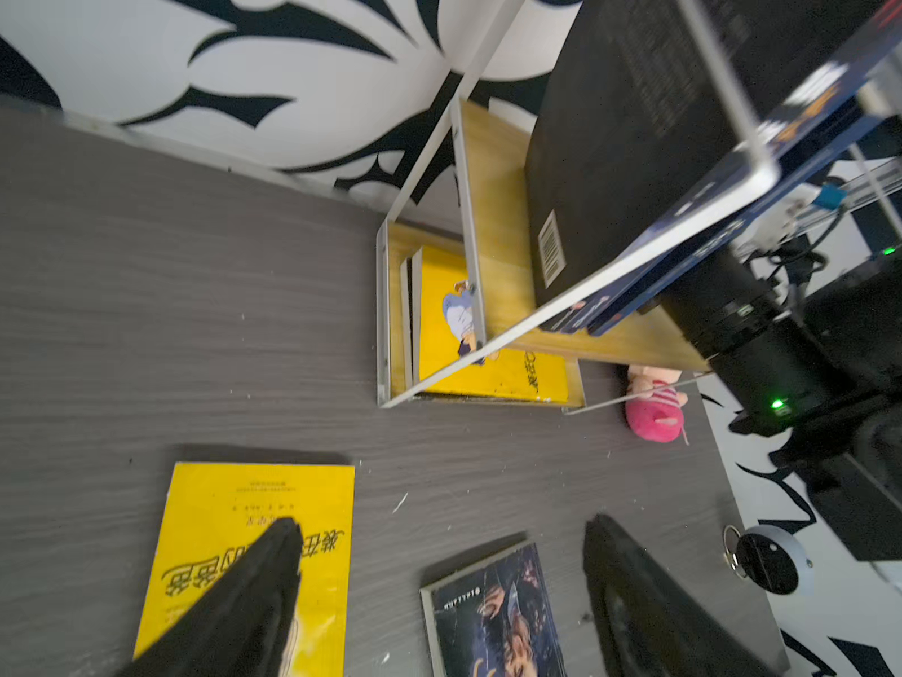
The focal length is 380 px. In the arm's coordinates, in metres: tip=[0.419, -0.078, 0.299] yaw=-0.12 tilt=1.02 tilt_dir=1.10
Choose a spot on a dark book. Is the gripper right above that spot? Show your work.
Dark book: at (491, 633)
Going straight down, the gripper lands at: (266, 532)
Error right in the image ≈ 0.220 m
Error up in the image ≈ -0.083 m
Image right, in the arm's axes = (cos(yaw), sin(yaw)) = (cos(-0.12), sin(-0.12)) = (0.993, -0.120)
Image up, in the arm's axes = (-sin(yaw), cos(yaw)) = (0.120, 0.993)
Move = error right * image right + error up * image up = 0.220 * (0.993, -0.120) + (-0.083) * (0.120, 0.993) = (0.208, -0.109) m
New position = tip + move = (0.419, -0.078) + (0.208, -0.109) = (0.627, -0.187) m
Length of the move = sqrt(0.208^2 + (-0.109)^2) = 0.235 m
Lined up (within 0.02 m)? 0.235 >= 0.02, so no
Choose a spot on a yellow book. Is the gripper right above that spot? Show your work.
Yellow book: at (225, 499)
Going straight down, the gripper lands at: (266, 532)
Error right in the image ≈ -0.037 m
Error up in the image ≈ 0.022 m
Image right, in the arm's axes = (cos(yaw), sin(yaw)) = (cos(-0.12), sin(-0.12)) = (0.993, -0.120)
Image up, in the arm's axes = (-sin(yaw), cos(yaw)) = (0.120, 0.993)
Move = error right * image right + error up * image up = -0.037 * (0.993, -0.120) + 0.022 * (0.120, 0.993) = (-0.034, 0.026) m
New position = tip + move = (0.419, -0.078) + (-0.034, 0.026) = (0.385, -0.052) m
Length of the move = sqrt((-0.034)^2 + 0.026^2) = 0.043 m
Lined up (within 0.02 m)? 0.043 >= 0.02, so no
